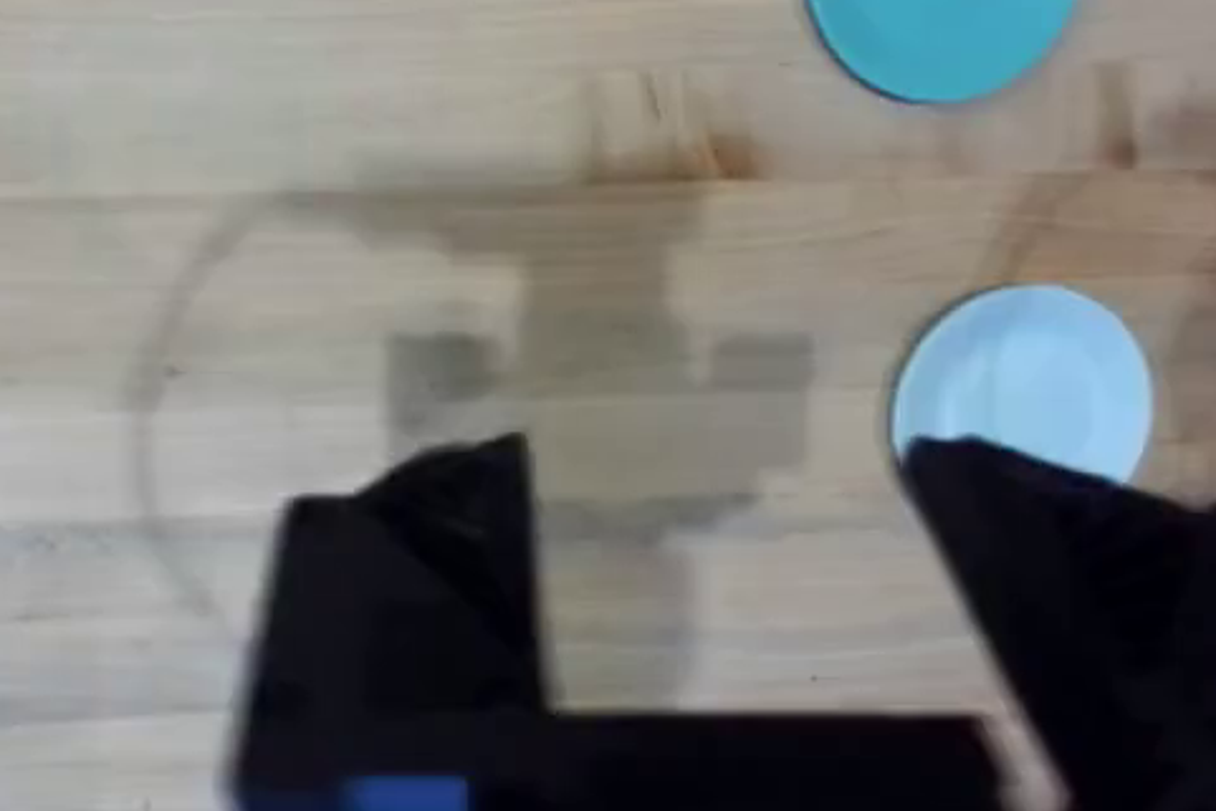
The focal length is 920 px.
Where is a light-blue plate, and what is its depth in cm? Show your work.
Pixel: (939, 1)
Opposite edges: (812, 15), (1068, 15)
Size in the image = 1068 - 812 = 256 px
Real size ≈ 10.7 cm
Depth = focal length * real size / size in the image = 920 * 10.7 / 256 = 38.5 cm
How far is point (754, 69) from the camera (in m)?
0.385
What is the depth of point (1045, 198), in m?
0.398
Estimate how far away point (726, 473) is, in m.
0.408
